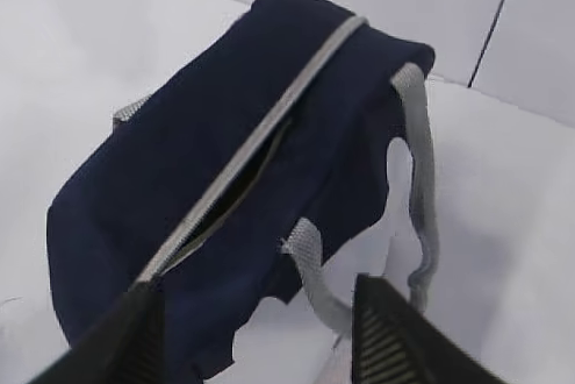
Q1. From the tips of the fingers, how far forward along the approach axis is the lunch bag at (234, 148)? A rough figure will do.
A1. 12 cm

